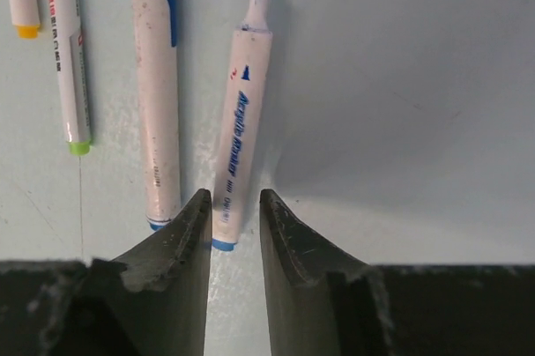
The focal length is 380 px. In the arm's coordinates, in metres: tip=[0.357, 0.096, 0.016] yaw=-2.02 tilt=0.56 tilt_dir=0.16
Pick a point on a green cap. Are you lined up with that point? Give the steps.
Green cap: at (78, 146)
Spot straight below the gripper: (235, 195)
Offset right in the image ≈ -0.073 m
Offset up in the image ≈ 0.011 m
Image right, in the arm's axes = (cos(yaw), sin(yaw)) = (cos(-2.02), sin(-2.02)) = (-0.434, -0.901)
Image up, in the arm's axes = (-sin(yaw), cos(yaw)) = (0.901, -0.434)
Move = offset right × image right + offset up × image up = -0.073 × (-0.434, -0.901) + 0.011 × (0.901, -0.434) = (0.042, 0.061) m
Goal = tip + move = (0.357, 0.096) + (0.042, 0.061) = (0.399, 0.157) m
Length of the move = √(0.042² + 0.061²) = 0.074 m
Lined up (within 0.02 m)? 0.074 ≥ 0.02, so no
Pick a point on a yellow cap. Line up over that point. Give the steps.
Yellow cap: at (26, 31)
Spot straight below the gripper: (235, 195)
Offset right in the image ≈ -0.088 m
Offset up in the image ≈ 0.061 m
Image right, in the arm's axes = (cos(yaw), sin(yaw)) = (cos(-2.02), sin(-2.02)) = (-0.434, -0.901)
Image up, in the arm's axes = (-sin(yaw), cos(yaw)) = (0.901, -0.434)
Move = offset right × image right + offset up × image up = -0.088 × (-0.434, -0.901) + 0.061 × (0.901, -0.434) = (0.093, 0.053) m
Goal = tip + move = (0.357, 0.096) + (0.093, 0.053) = (0.450, 0.149) m
Length of the move = √(0.093² + 0.053²) = 0.107 m
Lined up already (within 0.02 m)? 0.107 ≥ 0.02, so no
